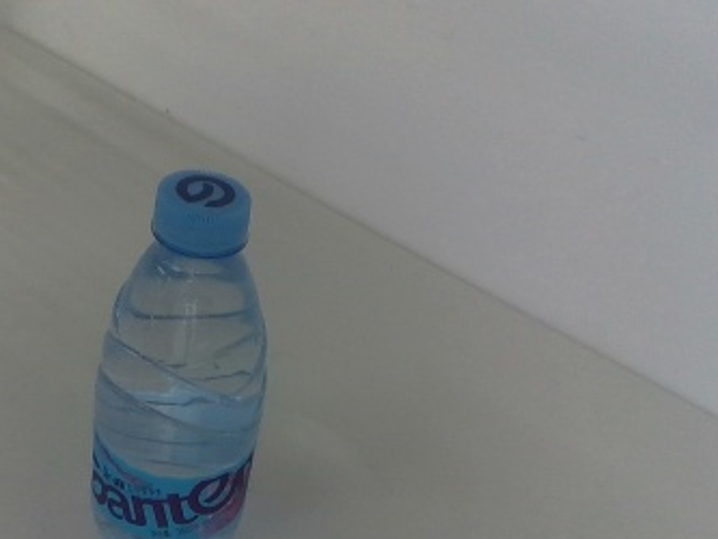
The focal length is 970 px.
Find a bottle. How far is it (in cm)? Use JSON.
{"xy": [182, 367], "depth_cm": 33.4}
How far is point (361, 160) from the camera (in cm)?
61.1
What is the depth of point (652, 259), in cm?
51.2
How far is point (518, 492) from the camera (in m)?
0.46
